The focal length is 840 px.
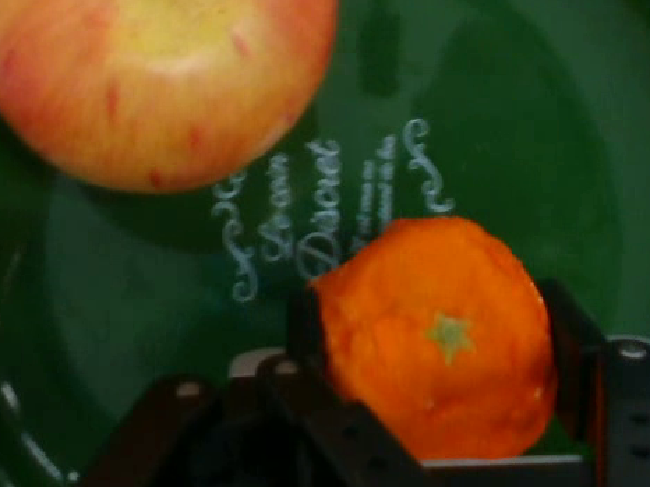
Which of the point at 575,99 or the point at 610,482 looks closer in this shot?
the point at 610,482

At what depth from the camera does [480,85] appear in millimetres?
221

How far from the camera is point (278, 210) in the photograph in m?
0.214

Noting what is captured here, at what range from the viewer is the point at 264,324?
21.1 centimetres

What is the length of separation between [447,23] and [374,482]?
14.7cm

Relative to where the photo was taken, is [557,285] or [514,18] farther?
[514,18]

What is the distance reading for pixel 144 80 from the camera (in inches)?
6.34

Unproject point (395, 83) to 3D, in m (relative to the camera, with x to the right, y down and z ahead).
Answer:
(0.018, -0.042, 0.219)

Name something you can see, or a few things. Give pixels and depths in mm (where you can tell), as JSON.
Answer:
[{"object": "red-yellow apple", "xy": [142, 30]}, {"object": "dark green plate", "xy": [540, 80], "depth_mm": 223}, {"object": "small orange", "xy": [442, 336], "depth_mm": 166}]

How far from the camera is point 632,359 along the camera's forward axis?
5.68 inches

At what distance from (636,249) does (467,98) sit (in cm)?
5.7

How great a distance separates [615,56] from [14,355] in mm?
170

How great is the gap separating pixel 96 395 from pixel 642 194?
0.479 ft

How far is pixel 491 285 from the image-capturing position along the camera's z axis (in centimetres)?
17.2

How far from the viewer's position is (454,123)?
0.220 meters

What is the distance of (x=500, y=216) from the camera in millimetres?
218

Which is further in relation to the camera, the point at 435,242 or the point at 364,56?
the point at 364,56

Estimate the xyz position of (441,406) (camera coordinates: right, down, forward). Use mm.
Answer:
(22, 31, 163)
